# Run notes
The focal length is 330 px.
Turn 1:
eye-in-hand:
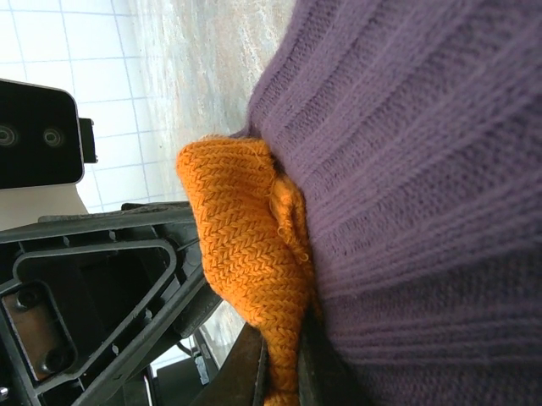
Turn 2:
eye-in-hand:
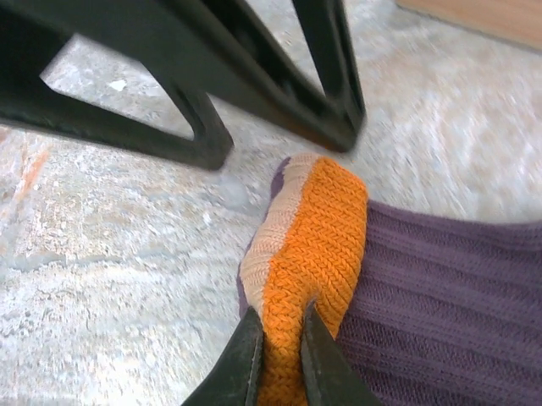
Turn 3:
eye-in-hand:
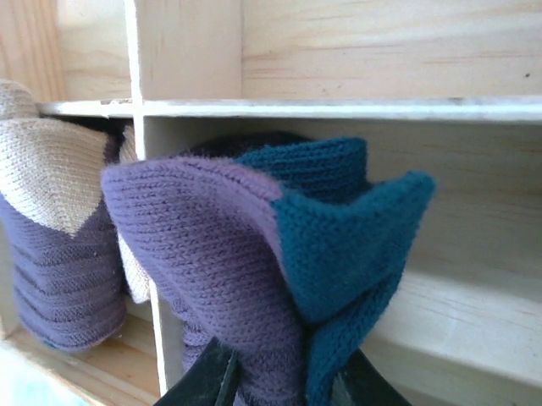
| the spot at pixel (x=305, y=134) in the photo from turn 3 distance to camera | 105 millimetres |
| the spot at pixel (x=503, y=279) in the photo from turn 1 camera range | 44 millimetres |
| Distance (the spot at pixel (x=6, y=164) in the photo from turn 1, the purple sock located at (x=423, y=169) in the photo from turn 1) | 150 millimetres |
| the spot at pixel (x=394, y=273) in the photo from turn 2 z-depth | 116 millimetres |
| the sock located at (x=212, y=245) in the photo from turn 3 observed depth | 66 millimetres |
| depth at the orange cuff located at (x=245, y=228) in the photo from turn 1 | 85 millimetres |
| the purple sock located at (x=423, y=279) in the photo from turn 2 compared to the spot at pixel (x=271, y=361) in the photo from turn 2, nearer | The spot at pixel (x=271, y=361) in the photo from turn 2 |
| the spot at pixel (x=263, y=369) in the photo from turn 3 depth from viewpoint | 69 millimetres |
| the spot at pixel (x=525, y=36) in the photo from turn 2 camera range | 158 millimetres |
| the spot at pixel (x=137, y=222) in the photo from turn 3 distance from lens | 71 millimetres |
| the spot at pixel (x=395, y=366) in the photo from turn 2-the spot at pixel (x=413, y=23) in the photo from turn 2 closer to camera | The spot at pixel (x=395, y=366) in the photo from turn 2 |
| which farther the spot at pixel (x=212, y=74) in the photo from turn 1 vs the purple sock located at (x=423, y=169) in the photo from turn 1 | The spot at pixel (x=212, y=74) in the photo from turn 1 |
